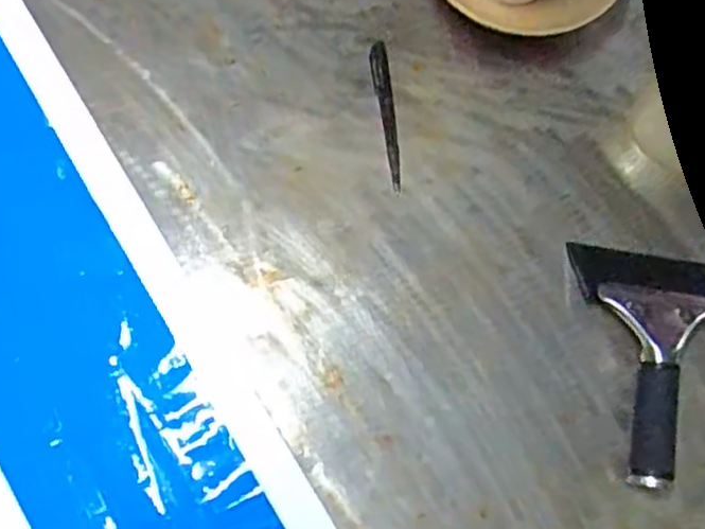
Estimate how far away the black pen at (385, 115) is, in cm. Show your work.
Edges: (375, 41), (398, 192)
Real size across the view ≈ 12.2 cm
Apparent size = √((398 − 375)² + (192 − 41)²) = 153 px
Focal length ≈ 740 px
Depth = focal length × real size ÷ apparent size = 740 × 12.2 ÷ 153 = 59.0 cm
